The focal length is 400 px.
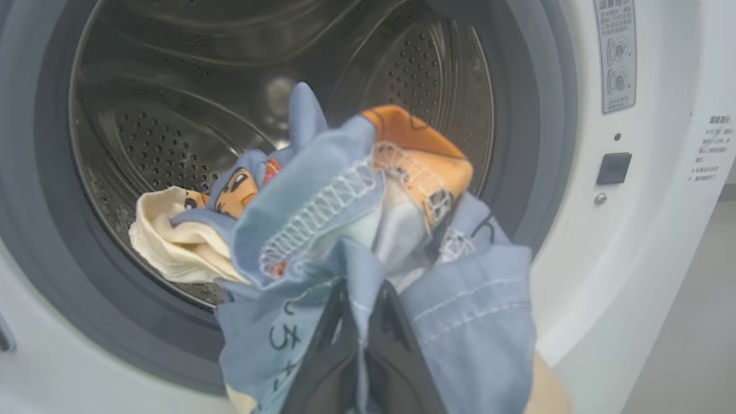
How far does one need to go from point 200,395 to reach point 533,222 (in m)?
0.253

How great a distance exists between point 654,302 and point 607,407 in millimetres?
129

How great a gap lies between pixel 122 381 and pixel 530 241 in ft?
0.924

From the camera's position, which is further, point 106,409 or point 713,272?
point 713,272

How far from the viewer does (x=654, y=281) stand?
29.8 centimetres

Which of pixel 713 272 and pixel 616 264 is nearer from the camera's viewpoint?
pixel 616 264

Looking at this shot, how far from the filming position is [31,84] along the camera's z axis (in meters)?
0.167

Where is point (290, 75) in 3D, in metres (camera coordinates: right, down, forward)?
(-0.095, -0.161, 0.491)

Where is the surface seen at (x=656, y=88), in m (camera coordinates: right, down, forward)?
(0.176, -0.072, 0.237)

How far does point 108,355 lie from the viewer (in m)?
0.240

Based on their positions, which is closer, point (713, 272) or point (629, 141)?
point (629, 141)

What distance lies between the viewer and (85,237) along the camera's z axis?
22.5cm

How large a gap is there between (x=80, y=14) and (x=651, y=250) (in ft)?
1.195

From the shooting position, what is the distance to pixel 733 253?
0.960 metres

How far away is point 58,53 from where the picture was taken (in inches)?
6.72

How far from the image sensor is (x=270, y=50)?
475mm

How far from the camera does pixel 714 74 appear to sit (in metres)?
0.229
